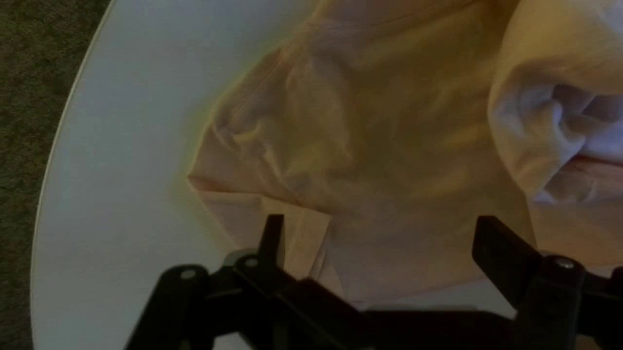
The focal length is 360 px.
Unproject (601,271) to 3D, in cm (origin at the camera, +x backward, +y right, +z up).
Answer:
(-27.4, 22.1, -7.3)

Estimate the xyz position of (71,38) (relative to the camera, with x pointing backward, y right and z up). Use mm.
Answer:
(-815, -548, 316)

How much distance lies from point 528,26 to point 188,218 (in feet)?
0.81

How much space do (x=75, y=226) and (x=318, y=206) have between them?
0.18 m

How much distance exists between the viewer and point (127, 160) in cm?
24.6

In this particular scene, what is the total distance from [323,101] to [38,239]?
9.58 inches

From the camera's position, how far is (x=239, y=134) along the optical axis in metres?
0.23

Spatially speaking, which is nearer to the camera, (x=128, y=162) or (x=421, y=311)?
(x=421, y=311)

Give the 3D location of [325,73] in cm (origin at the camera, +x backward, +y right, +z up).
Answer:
(-21.6, 0.8, 6.3)

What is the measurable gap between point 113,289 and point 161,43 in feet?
0.69

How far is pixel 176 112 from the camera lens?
23.0cm

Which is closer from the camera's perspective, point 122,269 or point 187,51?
point 187,51

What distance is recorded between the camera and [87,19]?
799mm

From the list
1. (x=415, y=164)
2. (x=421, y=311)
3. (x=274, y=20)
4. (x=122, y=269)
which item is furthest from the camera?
(x=122, y=269)

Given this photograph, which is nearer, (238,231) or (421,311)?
(421,311)

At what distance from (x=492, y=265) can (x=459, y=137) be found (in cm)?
11.3

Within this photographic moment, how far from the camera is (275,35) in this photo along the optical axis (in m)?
0.21

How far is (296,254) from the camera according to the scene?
275 millimetres

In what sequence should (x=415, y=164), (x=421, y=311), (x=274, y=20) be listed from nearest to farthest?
(x=421, y=311)
(x=274, y=20)
(x=415, y=164)

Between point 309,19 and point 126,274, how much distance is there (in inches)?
9.59

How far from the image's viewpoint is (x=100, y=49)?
0.21 meters

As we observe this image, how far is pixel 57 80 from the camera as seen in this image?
855 mm

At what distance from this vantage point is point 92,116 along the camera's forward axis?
231 millimetres
